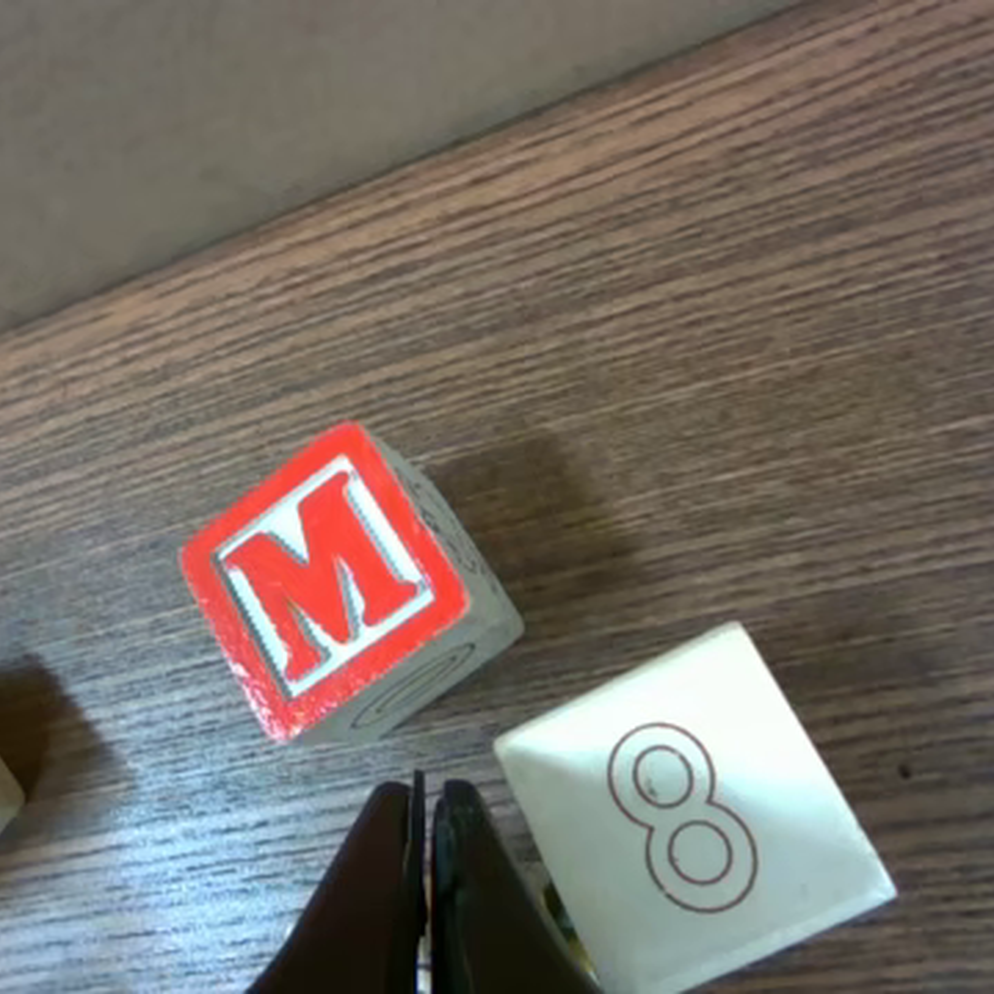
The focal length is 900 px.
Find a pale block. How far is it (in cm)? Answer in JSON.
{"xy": [702, 843], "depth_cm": 8.9}
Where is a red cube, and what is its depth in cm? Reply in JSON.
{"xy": [346, 592], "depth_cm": 10.8}
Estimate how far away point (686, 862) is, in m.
0.09
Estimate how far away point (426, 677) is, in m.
0.12
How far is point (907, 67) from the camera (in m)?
0.14
